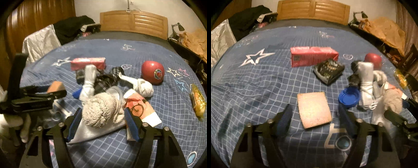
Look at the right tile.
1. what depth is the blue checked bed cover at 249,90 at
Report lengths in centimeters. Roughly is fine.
12 centimeters
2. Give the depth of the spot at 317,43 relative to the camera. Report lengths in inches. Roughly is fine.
12 inches
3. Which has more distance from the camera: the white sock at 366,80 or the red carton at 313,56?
the red carton
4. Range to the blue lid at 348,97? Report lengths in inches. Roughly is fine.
5 inches
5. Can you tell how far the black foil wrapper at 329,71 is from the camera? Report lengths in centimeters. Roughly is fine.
16 centimeters
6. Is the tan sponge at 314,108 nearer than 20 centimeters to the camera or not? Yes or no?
yes
